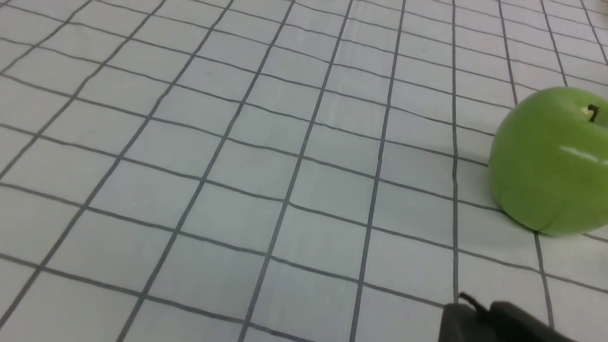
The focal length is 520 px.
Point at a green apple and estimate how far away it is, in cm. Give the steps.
Position in the image: (565, 162)
Edge pixels: (566, 87), (566, 234)
Size in pixels = 234 - 87 = 147 px
Physical size: about 8.0 cm
Distance = focal length * physical size / size in pixels = 520 * 8.0 / 147 = 28.3 cm
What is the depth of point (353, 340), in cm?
22.9
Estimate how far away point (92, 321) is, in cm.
21.5
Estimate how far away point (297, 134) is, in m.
0.32
